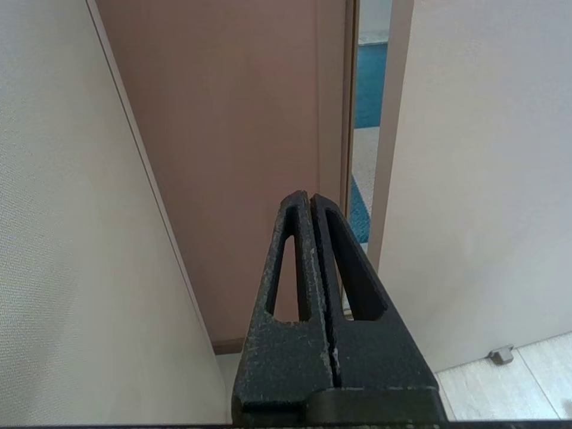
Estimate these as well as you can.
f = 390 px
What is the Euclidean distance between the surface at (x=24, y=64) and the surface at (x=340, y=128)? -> The distance of the surface at (x=24, y=64) from the surface at (x=340, y=128) is about 422 millimeters.
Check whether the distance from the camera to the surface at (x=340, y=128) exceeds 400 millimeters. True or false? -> True.
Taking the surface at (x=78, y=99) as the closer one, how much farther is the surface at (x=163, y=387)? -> In this image, the surface at (x=163, y=387) is behind the surface at (x=78, y=99) by roughly 109 millimeters.
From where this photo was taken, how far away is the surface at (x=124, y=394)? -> Relative to the camera, the surface at (x=124, y=394) sits at a depth of 352 millimeters.
